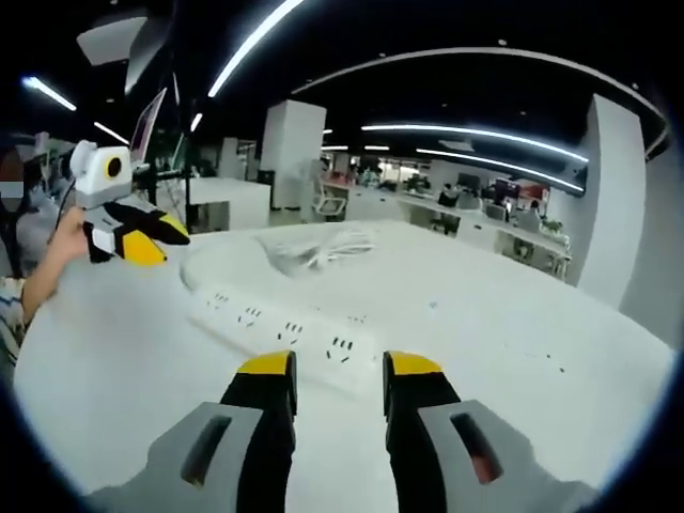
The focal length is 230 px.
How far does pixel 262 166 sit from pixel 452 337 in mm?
5094

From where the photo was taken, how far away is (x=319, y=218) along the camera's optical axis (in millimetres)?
3458

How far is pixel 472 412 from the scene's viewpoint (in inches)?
2.10

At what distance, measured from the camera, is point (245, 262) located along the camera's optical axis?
38.0cm

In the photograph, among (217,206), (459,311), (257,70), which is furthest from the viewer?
(257,70)

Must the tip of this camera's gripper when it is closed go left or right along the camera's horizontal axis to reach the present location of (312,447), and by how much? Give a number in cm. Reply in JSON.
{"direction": "left", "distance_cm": 3.0}

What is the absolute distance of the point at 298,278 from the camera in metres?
0.348

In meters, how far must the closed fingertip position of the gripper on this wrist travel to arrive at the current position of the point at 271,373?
0.059

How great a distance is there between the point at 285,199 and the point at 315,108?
214.9 cm

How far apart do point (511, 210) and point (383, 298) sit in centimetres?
449.8

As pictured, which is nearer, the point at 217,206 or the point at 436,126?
the point at 217,206

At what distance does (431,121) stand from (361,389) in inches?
202.28

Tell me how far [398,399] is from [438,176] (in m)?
5.516

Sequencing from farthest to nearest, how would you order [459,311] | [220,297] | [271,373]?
1. [459,311]
2. [220,297]
3. [271,373]

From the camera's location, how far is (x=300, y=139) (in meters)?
4.198

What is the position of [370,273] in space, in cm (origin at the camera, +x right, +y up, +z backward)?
(5.5, -3.0, -40.4)

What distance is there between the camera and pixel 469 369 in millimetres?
189

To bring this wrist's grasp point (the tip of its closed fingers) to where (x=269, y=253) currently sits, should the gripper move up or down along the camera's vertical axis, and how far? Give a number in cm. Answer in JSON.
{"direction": "up", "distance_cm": 6.0}

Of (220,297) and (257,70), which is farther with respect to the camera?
(257,70)

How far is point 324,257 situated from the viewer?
0.390m

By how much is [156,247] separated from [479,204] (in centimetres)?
376.7

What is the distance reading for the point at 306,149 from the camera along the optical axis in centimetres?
431.9

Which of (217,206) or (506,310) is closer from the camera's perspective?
(506,310)

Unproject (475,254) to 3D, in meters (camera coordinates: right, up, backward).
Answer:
(0.428, 0.004, -0.626)

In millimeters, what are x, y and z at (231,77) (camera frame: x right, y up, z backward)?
(-1998, 3297, -2828)

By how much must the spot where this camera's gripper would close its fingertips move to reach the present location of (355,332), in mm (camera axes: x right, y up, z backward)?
(3, -14, -69)

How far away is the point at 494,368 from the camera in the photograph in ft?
0.612
